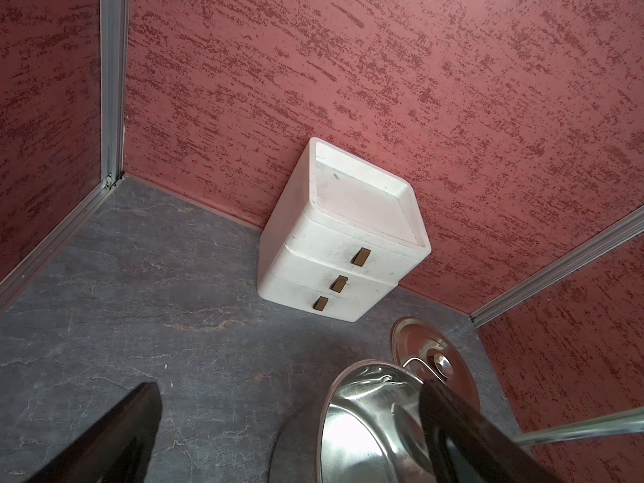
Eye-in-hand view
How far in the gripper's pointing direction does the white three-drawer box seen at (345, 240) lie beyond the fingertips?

14.4 inches

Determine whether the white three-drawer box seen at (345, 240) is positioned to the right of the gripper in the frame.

Yes

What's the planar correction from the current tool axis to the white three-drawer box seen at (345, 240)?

3.9 inches to the right / 5.1 inches down

